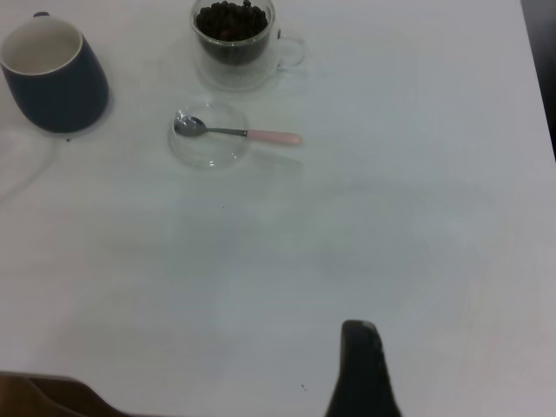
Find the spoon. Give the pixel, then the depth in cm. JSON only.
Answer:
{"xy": [239, 133], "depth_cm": 56.4}

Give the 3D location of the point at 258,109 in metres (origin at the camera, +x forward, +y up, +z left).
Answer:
(0.580, 0.115, 0.017)

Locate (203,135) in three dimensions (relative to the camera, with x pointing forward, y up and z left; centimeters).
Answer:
(56.2, 8.4, 7.4)

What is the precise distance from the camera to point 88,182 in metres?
0.535

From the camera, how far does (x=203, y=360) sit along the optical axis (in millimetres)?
451

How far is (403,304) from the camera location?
47.5 centimetres

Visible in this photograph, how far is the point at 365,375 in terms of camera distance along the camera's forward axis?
0.098 m

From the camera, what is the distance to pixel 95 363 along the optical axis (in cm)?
45.0

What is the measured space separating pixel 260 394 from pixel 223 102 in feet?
1.026

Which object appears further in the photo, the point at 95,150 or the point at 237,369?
the point at 95,150

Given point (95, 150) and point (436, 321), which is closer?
point (436, 321)

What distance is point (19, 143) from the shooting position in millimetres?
556

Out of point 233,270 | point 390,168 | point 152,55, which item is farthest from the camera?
point 152,55

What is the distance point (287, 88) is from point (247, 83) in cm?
4.5

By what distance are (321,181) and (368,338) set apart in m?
0.428

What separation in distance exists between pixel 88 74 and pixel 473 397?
0.456m

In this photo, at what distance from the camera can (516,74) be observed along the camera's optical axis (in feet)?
1.981

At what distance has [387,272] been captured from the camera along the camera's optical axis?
49.0 centimetres
